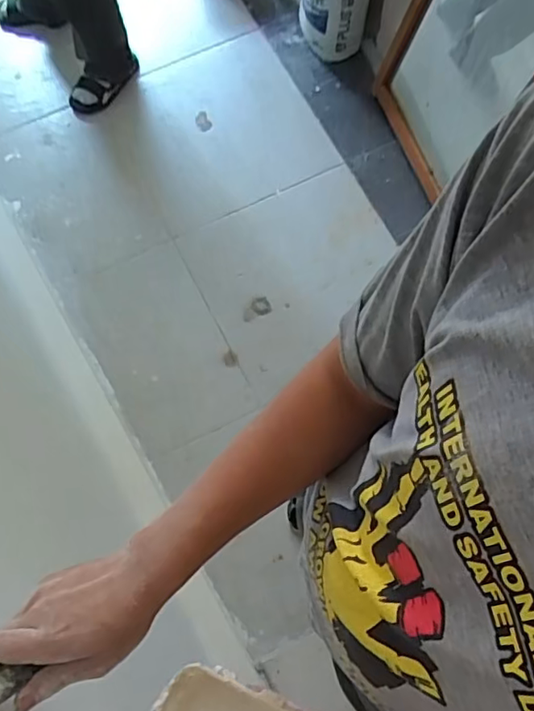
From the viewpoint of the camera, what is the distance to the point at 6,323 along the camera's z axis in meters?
1.77

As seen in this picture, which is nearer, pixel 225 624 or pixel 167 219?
pixel 225 624

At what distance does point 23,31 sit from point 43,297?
940mm

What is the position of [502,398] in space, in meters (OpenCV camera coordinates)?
(0.105, 0.021, 0.253)

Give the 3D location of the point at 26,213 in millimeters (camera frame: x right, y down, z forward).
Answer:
(-729, -409, 1854)

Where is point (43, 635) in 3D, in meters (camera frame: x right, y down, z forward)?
(-0.156, 0.197, 0.376)

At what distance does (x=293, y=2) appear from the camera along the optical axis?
2.06 meters

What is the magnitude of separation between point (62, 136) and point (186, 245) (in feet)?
1.88

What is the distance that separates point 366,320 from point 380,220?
4.925ft

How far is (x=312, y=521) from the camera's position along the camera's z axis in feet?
1.63

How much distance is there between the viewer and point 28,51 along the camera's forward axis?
7.006 feet

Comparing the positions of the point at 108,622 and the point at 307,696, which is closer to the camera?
the point at 108,622

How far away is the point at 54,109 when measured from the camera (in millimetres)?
2065

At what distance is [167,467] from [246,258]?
0.68 meters

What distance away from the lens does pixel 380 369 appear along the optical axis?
0.41 metres

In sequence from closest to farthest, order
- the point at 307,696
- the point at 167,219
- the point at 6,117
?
the point at 307,696, the point at 167,219, the point at 6,117

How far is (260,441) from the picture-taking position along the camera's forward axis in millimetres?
458

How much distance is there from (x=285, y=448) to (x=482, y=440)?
22.6 cm

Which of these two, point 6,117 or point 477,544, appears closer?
point 477,544

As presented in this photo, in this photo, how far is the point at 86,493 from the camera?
1.47 m

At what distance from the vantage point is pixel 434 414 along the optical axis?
0.29 meters

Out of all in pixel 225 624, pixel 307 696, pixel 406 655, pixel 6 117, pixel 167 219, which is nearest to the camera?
pixel 406 655

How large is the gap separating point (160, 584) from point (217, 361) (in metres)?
1.24
